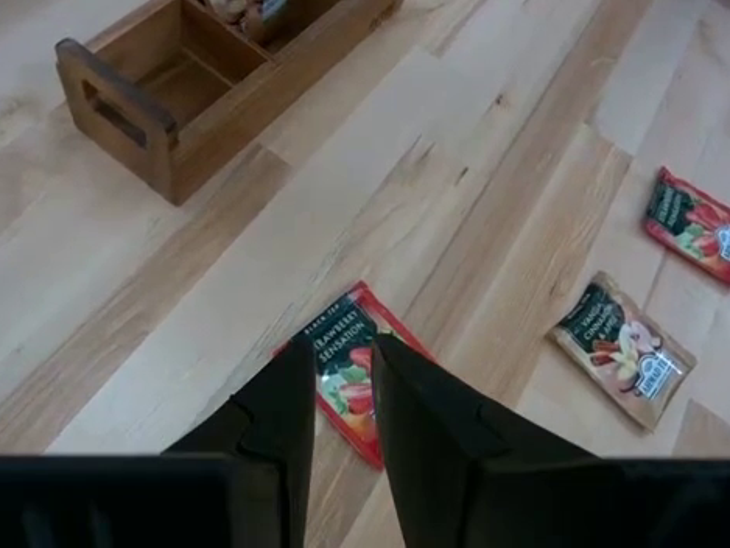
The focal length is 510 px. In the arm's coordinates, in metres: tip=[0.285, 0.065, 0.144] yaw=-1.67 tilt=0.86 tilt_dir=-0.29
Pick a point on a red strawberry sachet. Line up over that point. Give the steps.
Red strawberry sachet: at (690, 221)
Where the gripper would land: (254, 458)
Error right in the image ≈ 0.286 m
Error up in the image ≈ 0.156 m
Image right, in the arm's axes = (cos(yaw), sin(yaw)) = (cos(-1.67), sin(-1.67)) = (-0.099, -0.995)
Image up, in the arm's axes = (-sin(yaw), cos(yaw)) = (0.995, -0.099)
Move = error right × image right + error up × image up = 0.286 × (-0.099, -0.995) + 0.156 × (0.995, -0.099) = (0.127, -0.300) m
Goal = tip + move = (0.285, 0.065) + (0.127, -0.300) = (0.412, -0.235) m
Distance to move = √(0.127² + (-0.300)²) = 0.326 m
Lined up before the move (within 0.02 m)? 0.326 ≥ 0.02, so no
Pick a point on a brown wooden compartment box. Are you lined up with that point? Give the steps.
Brown wooden compartment box: at (178, 89)
Where the gripper would land: (254, 458)
Error right in the image ≈ -0.059 m
Error up in the image ≈ 0.204 m
Image right, in the arm's axes = (cos(yaw), sin(yaw)) = (cos(-1.67), sin(-1.67)) = (-0.099, -0.995)
Image up, in the arm's axes = (-sin(yaw), cos(yaw)) = (0.995, -0.099)
Move = error right × image right + error up × image up = -0.059 × (-0.099, -0.995) + 0.204 × (0.995, -0.099) = (0.209, 0.039) m
Goal = tip + move = (0.285, 0.065) + (0.209, 0.039) = (0.494, 0.104) m
Distance to move = √(0.209² + 0.039²) = 0.213 m
Lined up (within 0.02 m)? 0.213 ≥ 0.02, so no
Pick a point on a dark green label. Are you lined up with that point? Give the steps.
Dark green label: at (593, 323)
Where the gripper would land: (254, 458)
Error right in the image ≈ 0.194 m
Error up in the image ≈ 0.079 m
Image right, in the arm's axes = (cos(yaw), sin(yaw)) = (cos(-1.67), sin(-1.67)) = (-0.099, -0.995)
Image up, in the arm's axes = (-sin(yaw), cos(yaw)) = (0.995, -0.099)
Move = error right × image right + error up × image up = 0.194 × (-0.099, -0.995) + 0.079 × (0.995, -0.099) = (0.059, -0.201) m
Goal = tip + move = (0.285, 0.065) + (0.059, -0.201) = (0.344, -0.136) m
Distance to move = √(0.059² + (-0.201)²) = 0.209 m
Lined up (within 0.02 m)? 0.209 ≥ 0.02, so no
